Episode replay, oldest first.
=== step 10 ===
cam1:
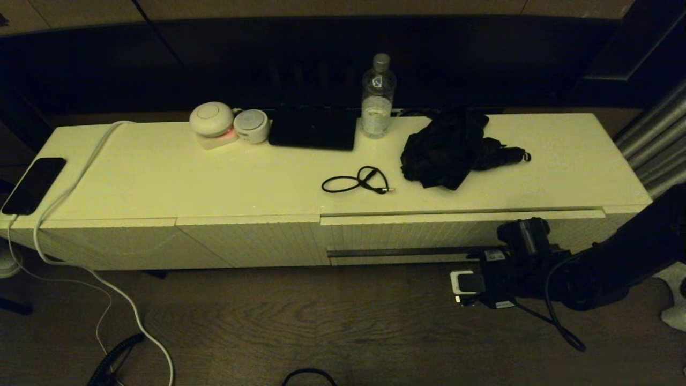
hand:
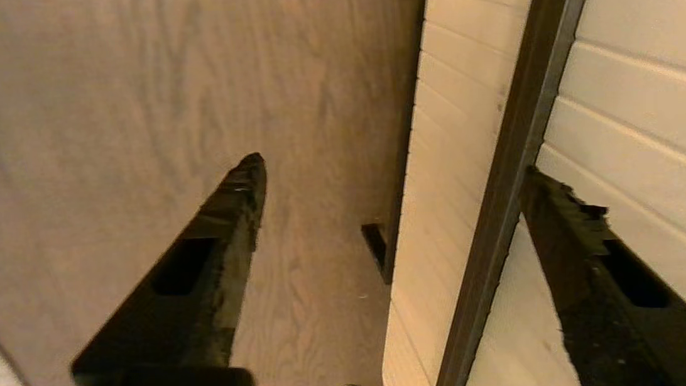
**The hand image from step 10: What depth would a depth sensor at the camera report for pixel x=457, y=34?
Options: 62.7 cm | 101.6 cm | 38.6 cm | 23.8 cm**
23.8 cm

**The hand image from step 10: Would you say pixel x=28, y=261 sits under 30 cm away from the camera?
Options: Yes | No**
No

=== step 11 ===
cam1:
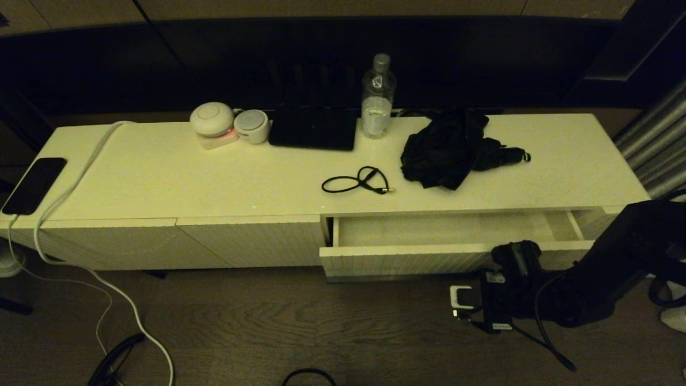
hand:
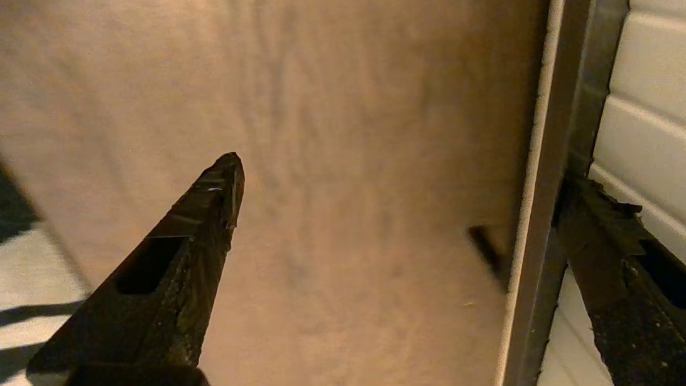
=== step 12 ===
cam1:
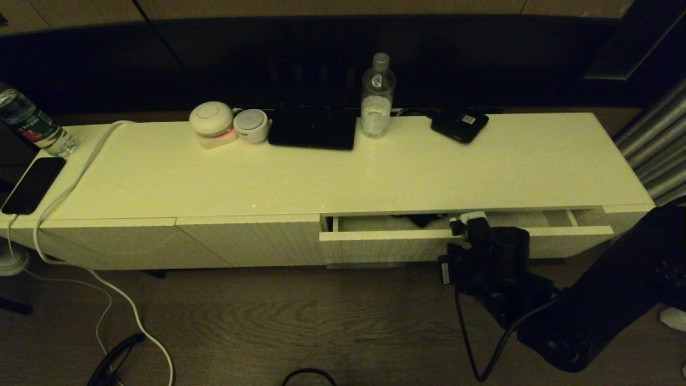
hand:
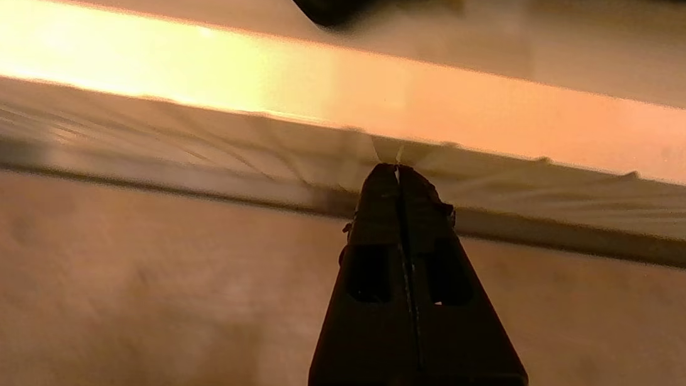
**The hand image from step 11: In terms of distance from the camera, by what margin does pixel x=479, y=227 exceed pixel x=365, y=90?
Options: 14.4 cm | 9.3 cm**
9.3 cm

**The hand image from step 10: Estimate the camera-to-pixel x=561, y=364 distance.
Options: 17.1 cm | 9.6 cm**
17.1 cm

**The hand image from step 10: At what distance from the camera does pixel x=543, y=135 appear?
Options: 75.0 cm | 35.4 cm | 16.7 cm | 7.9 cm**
16.7 cm

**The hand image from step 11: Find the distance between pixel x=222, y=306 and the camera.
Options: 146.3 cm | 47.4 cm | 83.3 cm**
47.4 cm

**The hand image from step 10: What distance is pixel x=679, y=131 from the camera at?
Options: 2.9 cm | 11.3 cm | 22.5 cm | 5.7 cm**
11.3 cm

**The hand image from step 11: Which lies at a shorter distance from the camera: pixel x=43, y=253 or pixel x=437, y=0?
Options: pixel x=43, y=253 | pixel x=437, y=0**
pixel x=437, y=0

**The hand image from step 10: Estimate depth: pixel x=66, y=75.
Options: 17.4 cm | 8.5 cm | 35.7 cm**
35.7 cm

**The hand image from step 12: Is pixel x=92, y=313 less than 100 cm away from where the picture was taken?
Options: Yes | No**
Yes

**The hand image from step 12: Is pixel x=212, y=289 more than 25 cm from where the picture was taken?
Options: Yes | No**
Yes

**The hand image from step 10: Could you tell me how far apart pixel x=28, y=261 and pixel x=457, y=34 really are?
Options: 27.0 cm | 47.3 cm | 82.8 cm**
47.3 cm

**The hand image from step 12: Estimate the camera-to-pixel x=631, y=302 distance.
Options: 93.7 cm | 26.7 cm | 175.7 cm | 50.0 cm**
50.0 cm

